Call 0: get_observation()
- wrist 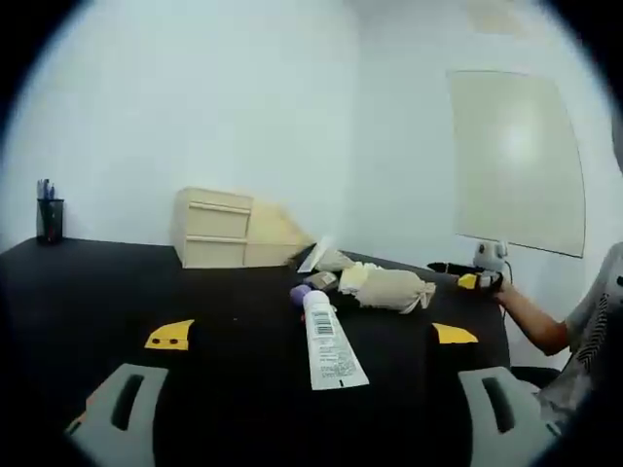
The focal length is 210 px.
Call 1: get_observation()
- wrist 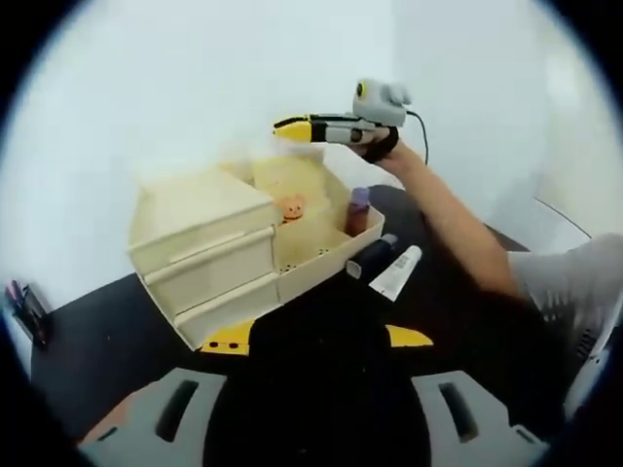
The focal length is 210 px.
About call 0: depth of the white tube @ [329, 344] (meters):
0.16
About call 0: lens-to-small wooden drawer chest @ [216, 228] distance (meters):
0.36
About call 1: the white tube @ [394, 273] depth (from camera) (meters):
0.29
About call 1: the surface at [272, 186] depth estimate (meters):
0.31
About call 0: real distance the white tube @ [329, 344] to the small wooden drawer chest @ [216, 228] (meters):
0.30
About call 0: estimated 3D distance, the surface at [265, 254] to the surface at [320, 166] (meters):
0.52
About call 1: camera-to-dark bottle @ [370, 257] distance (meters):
0.30
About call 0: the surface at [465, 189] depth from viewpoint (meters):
0.59
